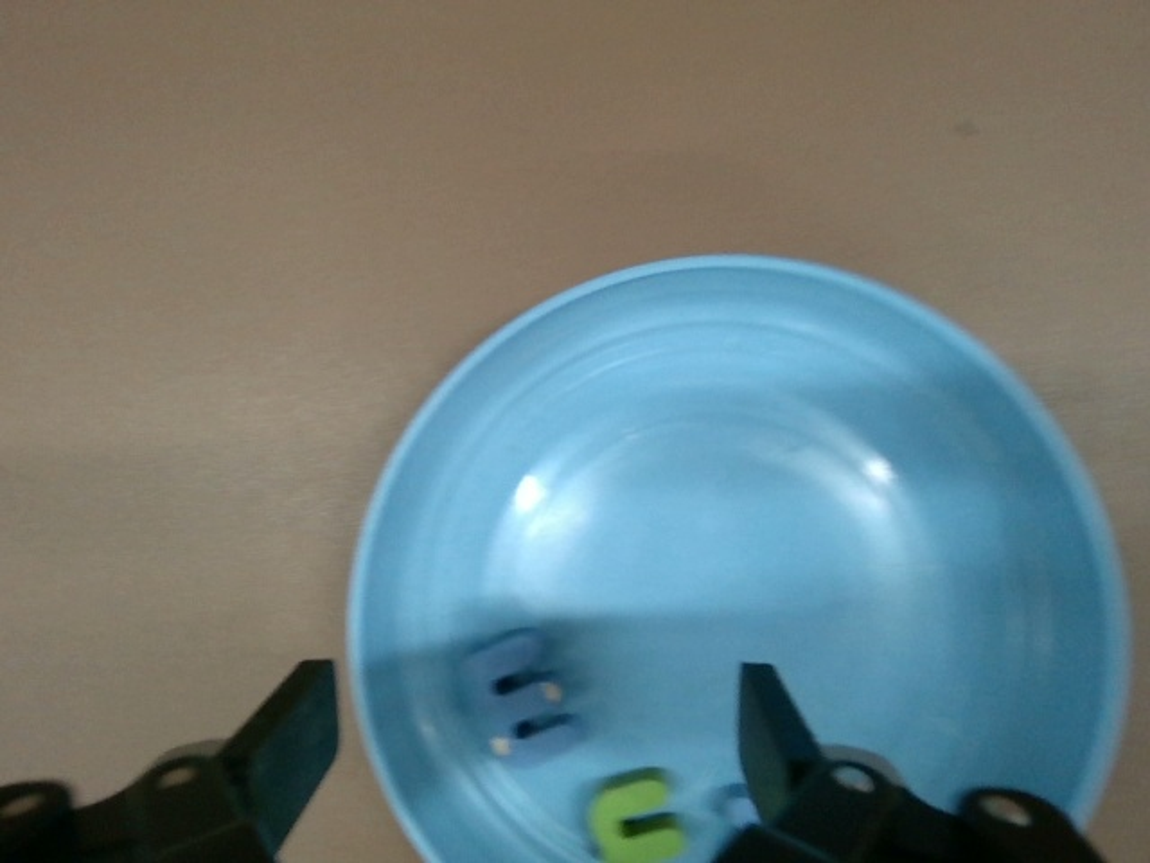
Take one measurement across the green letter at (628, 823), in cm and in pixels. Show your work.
Physical span ≈ 2.2 cm
Opposite edges: (592, 836), (665, 812)
Span in the image = √((665 - 592)² + (836 - 812)²) = 77 px
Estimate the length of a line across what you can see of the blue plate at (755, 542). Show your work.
Physical span ≈ 19.5 cm
Opposite edges: (350, 593), (1105, 521)
Span in the image = √((1105 - 350)² + (593 - 521)²) = 758 px
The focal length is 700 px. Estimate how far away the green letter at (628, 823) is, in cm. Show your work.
Depth = focal length × physical span / span in the image = 700 × 2.2 / 77 = 20.0 cm
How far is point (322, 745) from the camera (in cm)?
14.3
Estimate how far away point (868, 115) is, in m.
0.21
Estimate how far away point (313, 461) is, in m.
0.22
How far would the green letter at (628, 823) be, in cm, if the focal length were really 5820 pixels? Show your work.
Depth = focal length × physical span / span in the image = 5820 × 2.2 / 77 = 166.3 cm
